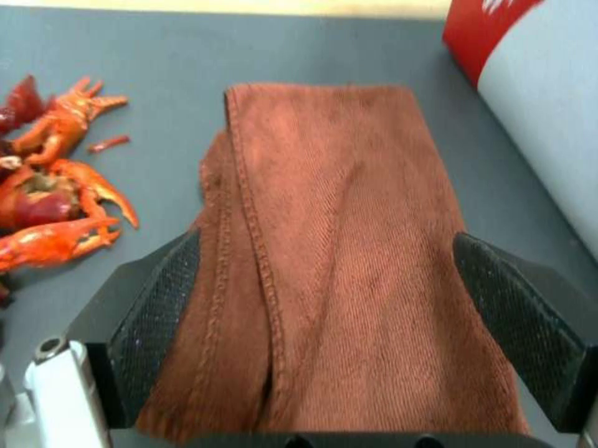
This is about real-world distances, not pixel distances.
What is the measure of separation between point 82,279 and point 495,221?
0.208 m

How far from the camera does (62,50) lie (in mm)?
266

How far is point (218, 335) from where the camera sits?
0.113m

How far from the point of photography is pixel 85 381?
62 mm

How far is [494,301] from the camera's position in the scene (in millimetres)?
98

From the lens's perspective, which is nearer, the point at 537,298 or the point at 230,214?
the point at 537,298

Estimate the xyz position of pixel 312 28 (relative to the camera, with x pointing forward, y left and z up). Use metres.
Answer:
(0.283, -0.012, 0.139)

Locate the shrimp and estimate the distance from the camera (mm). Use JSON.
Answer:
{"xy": [56, 187], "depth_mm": 146}

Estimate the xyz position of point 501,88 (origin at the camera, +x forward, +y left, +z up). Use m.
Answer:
(0.190, -0.128, 0.065)

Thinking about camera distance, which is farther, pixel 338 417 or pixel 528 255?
pixel 528 255

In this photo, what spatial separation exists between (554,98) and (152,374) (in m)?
0.198

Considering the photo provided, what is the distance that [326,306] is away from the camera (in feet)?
0.401

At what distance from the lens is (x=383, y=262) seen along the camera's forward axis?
133mm

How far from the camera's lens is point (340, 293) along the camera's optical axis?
0.126m

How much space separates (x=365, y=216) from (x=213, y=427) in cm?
9.2

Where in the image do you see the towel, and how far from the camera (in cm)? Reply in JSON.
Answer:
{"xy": [336, 236], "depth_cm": 13.8}

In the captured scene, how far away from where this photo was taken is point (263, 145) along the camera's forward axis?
0.541 ft

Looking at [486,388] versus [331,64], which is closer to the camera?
[486,388]

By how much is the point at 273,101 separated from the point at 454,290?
0.407ft
